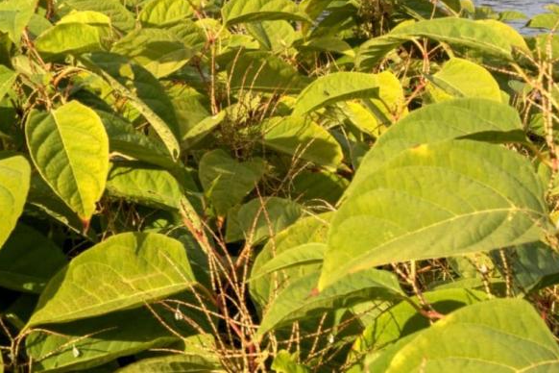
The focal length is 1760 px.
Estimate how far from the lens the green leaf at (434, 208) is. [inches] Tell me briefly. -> 39.9 in or so.
